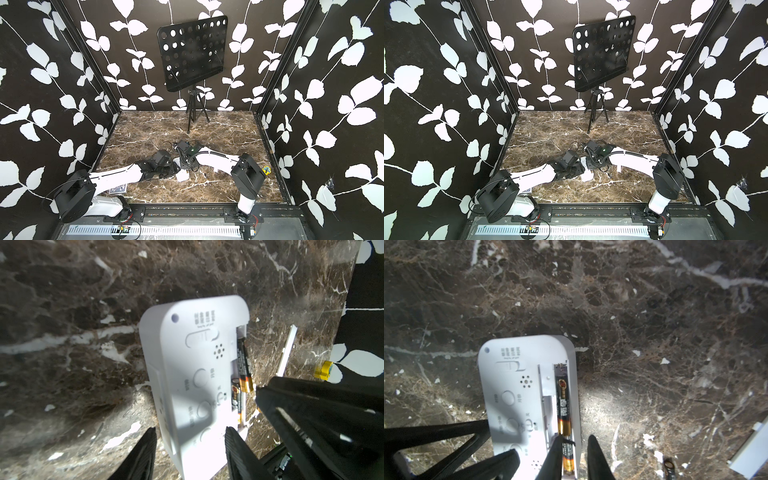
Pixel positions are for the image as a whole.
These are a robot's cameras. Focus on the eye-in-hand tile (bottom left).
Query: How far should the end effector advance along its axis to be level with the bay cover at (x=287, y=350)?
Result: About 6.8 in
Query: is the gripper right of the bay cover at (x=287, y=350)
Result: No
